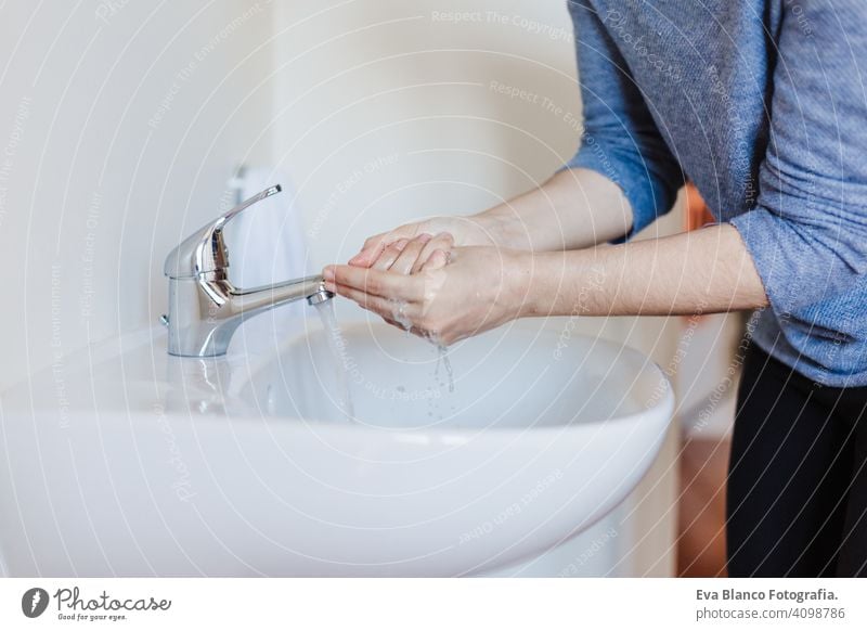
Of the faucet spout at (215, 292) and the point at (244, 33), which one is farther from the camera?
A: the point at (244, 33)
B: the faucet spout at (215, 292)
A
How far would I have to move to get from the faucet spout at (215, 292) to the point at (673, 38) in a straight line?
A: 0.28 m
B: 0.47 m
B
Where along the depth axis is the point at (673, 38), counting from the camera?
A: 0.60 m
B: 1.19 m
B
